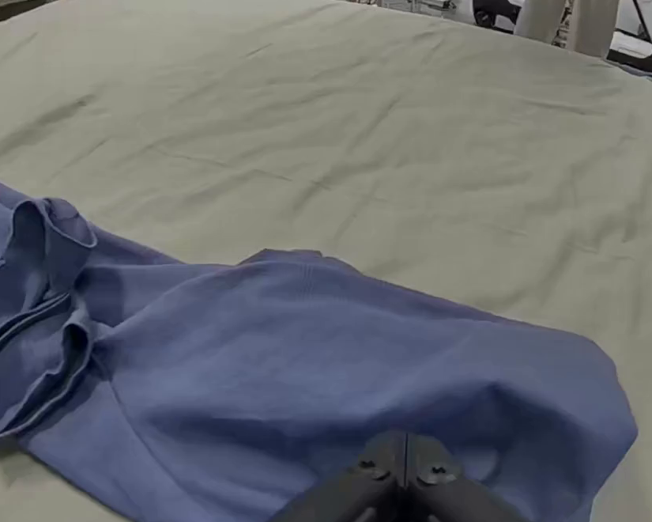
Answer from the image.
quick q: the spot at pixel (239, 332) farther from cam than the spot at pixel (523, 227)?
no
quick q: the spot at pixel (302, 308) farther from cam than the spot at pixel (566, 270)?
no
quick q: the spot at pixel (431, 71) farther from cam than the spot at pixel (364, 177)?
yes
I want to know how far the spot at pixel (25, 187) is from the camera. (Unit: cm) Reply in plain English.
Close to 31.3 centimeters.
